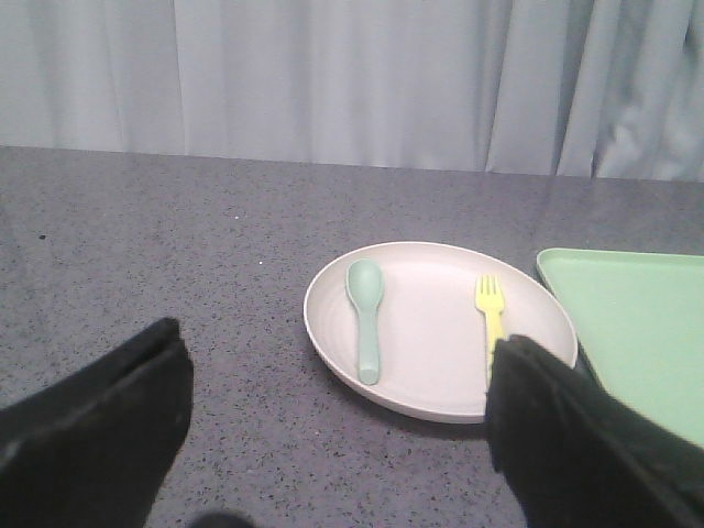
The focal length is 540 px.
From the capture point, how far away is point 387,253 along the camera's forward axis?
54.4cm

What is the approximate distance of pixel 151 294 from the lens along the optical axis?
1.650 ft

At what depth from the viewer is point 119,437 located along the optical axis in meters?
0.081

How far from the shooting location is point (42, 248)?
0.559 metres

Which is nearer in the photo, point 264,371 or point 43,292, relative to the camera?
point 264,371

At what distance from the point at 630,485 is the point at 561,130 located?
81.1 centimetres

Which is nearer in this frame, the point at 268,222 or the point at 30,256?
the point at 30,256

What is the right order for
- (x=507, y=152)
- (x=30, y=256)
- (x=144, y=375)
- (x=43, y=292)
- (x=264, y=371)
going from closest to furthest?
(x=144, y=375) → (x=264, y=371) → (x=43, y=292) → (x=30, y=256) → (x=507, y=152)

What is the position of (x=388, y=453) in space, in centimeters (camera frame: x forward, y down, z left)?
(36.9, 14.3, -2.5)

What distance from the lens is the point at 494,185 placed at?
76.6 cm

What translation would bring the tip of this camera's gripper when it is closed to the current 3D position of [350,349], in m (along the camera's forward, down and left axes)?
(0.333, 0.056, 0.001)

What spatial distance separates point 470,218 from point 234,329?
0.338m

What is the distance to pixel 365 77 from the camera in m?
0.749

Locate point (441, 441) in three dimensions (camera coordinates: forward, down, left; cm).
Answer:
(38.1, 14.0, -6.2)

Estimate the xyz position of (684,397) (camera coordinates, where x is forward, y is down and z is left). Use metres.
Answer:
(0.426, 0.121, -0.258)

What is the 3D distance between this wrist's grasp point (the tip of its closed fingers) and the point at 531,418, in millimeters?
38

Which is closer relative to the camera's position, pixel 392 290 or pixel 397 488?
pixel 397 488

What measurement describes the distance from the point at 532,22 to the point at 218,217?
0.476m

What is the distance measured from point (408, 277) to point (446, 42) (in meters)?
0.366

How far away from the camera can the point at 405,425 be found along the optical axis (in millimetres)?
392

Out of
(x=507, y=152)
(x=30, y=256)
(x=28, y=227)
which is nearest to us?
(x=30, y=256)

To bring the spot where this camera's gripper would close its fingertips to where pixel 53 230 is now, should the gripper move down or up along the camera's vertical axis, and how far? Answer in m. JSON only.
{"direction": "up", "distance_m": 0.045}

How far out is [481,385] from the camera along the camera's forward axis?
0.427 metres

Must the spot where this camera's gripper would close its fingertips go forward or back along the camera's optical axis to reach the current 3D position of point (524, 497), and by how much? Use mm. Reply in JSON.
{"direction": "back", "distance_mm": 17}

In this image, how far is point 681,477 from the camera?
6.5 cm

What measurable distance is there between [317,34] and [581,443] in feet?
2.321

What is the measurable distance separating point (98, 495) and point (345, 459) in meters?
0.310
